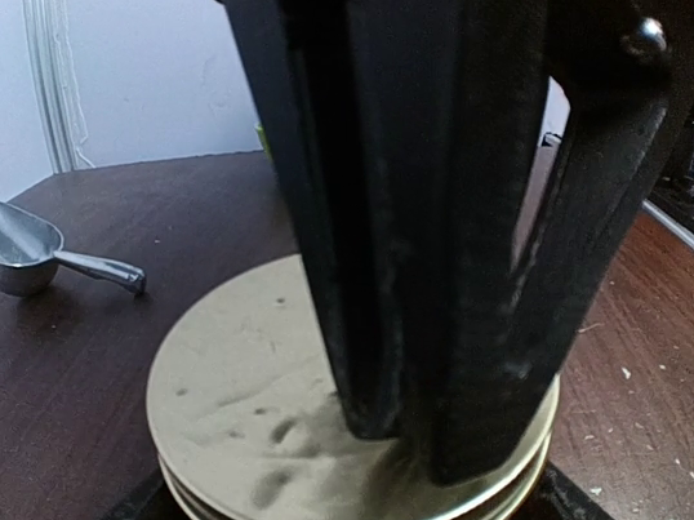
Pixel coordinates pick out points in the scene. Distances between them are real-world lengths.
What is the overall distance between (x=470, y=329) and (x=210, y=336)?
0.198 feet

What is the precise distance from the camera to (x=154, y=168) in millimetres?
474

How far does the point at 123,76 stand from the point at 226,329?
0.611 metres

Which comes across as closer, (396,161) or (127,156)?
(396,161)

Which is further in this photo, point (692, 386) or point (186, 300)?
point (186, 300)

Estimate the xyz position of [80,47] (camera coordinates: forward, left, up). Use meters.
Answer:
(0.521, 0.407, 0.323)

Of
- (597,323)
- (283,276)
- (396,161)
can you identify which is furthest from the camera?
(597,323)

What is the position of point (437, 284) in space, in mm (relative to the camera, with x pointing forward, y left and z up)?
(38, -8, -2)

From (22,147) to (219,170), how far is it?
35.7 cm

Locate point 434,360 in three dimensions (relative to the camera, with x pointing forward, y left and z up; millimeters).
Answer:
(43, -9, -10)

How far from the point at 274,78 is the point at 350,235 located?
2.2cm

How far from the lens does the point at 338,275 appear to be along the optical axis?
2.00 inches

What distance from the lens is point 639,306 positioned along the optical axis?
19.2 cm

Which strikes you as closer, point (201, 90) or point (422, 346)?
point (422, 346)

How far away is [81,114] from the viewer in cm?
56.4

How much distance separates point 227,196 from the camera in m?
0.356

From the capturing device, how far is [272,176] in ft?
1.309

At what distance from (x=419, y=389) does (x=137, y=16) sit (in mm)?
654

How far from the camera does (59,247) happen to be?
234 mm

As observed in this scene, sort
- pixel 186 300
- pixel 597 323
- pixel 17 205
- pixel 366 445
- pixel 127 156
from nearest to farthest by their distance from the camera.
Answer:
pixel 366 445 < pixel 597 323 < pixel 186 300 < pixel 17 205 < pixel 127 156

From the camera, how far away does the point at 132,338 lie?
19.0 cm

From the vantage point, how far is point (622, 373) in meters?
0.153

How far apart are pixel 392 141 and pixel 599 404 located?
0.154 m
